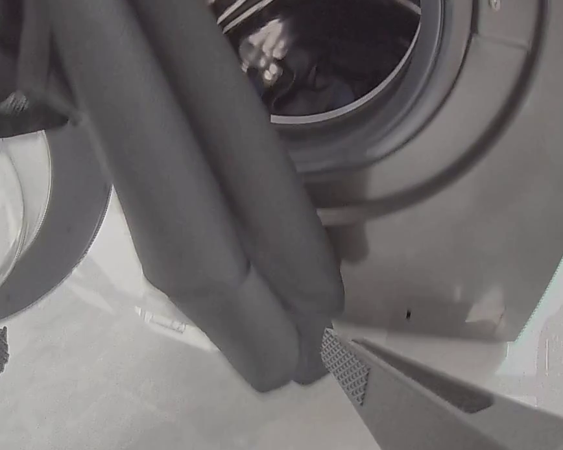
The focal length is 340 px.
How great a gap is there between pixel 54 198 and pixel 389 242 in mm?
380

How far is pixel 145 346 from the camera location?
574 mm

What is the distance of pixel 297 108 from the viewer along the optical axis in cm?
41.3

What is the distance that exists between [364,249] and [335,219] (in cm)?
5.3

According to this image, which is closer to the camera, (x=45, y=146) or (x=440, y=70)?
(x=440, y=70)

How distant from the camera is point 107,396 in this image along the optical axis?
0.51 meters

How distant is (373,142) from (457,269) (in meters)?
0.18

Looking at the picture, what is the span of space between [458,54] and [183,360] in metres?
0.55

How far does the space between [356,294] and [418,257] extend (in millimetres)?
113

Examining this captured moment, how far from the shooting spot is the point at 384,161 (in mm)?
316

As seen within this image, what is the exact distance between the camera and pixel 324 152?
1.076ft

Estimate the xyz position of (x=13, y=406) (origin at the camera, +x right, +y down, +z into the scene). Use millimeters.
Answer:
(-474, 390, 486)

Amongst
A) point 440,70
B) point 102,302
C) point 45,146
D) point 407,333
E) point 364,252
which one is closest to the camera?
point 440,70

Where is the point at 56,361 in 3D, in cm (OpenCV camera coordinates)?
(-42.2, 29.9, 56.2)

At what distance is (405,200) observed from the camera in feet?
1.11

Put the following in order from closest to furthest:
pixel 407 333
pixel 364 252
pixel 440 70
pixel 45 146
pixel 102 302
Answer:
1. pixel 440 70
2. pixel 45 146
3. pixel 364 252
4. pixel 407 333
5. pixel 102 302

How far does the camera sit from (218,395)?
1.639 feet

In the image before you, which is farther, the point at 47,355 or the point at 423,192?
the point at 47,355

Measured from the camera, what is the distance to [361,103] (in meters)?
0.34

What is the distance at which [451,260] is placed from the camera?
37.4 centimetres

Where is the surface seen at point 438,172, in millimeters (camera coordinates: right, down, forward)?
(141, -41, 305)

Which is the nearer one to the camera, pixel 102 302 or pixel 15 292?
pixel 15 292

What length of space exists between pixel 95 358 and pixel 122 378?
80 mm
